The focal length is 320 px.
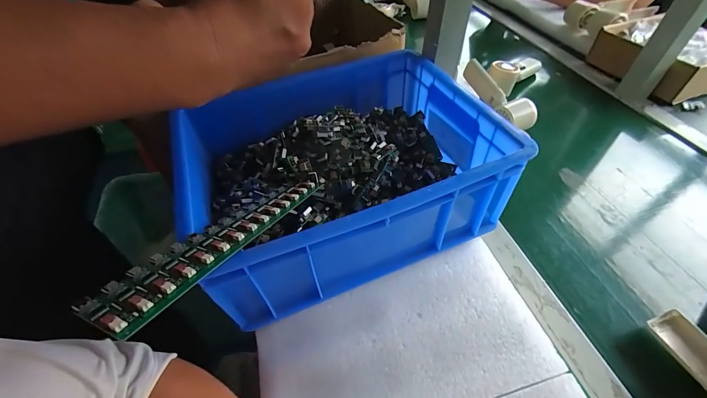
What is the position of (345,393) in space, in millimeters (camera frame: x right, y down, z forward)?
(-7, 175, 287)

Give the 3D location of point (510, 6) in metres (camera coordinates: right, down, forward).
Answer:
(0.466, -0.571, 0.945)

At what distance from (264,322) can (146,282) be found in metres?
0.147

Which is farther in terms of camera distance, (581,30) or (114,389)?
(581,30)

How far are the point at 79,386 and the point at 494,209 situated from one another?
400mm

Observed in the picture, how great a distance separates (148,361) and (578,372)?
39.4 cm

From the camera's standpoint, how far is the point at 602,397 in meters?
0.306

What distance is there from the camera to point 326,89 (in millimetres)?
443

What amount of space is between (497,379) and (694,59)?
73.6 centimetres

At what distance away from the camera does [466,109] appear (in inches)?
14.97

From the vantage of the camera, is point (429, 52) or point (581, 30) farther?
point (581, 30)

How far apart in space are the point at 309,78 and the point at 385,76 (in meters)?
0.115

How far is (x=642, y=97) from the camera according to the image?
0.622 meters

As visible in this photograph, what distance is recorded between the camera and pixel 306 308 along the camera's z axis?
34.1 centimetres

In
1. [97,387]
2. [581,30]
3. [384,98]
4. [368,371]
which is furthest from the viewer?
[581,30]

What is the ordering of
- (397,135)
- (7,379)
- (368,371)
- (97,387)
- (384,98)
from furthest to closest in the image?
1. (384,98)
2. (397,135)
3. (368,371)
4. (97,387)
5. (7,379)

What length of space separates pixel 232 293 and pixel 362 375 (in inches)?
5.53

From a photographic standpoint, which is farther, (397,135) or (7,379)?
(397,135)

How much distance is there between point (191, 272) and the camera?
0.215m

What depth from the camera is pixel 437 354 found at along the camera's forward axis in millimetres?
306

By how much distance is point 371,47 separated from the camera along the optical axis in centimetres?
47.1

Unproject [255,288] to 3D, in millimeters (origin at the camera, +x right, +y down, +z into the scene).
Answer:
(-87, 79, 282)

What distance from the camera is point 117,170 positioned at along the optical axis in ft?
3.414
